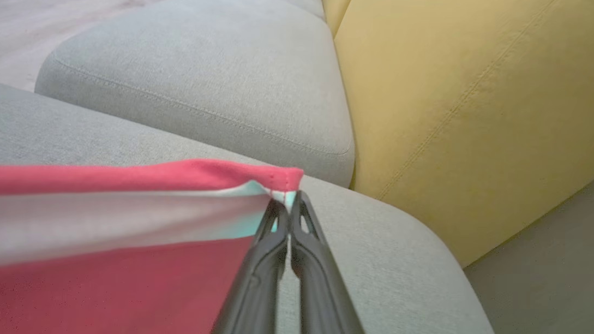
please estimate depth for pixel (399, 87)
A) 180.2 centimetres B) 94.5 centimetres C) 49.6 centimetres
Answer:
C) 49.6 centimetres
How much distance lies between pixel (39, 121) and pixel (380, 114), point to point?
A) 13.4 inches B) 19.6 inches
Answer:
B) 19.6 inches
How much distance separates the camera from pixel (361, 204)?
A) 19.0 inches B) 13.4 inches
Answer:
B) 13.4 inches
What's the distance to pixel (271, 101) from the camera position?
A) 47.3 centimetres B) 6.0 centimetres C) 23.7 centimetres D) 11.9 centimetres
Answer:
A) 47.3 centimetres
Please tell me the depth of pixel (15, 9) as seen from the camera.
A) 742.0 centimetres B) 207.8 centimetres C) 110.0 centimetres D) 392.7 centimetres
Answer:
C) 110.0 centimetres
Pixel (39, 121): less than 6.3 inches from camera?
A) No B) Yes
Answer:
A) No
